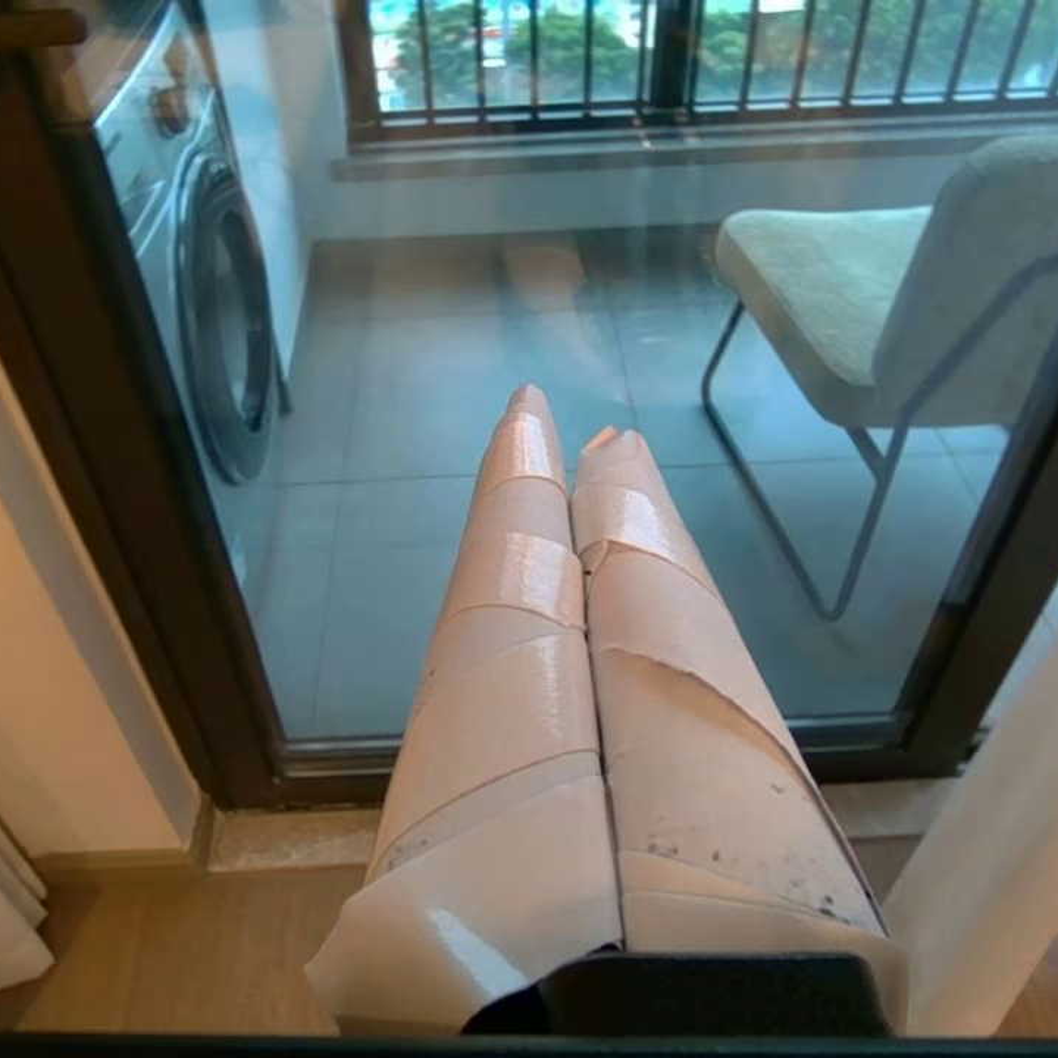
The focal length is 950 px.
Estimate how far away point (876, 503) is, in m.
1.04
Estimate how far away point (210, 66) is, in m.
0.70
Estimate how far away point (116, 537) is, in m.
0.97
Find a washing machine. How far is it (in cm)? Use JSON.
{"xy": [166, 144], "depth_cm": 73.9}
